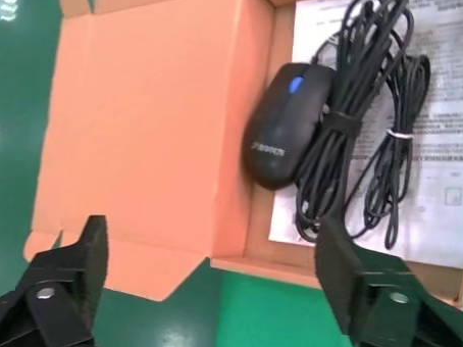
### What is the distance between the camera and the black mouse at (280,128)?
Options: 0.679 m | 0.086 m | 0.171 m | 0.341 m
0.341 m

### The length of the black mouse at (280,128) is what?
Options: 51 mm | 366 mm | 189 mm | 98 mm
98 mm

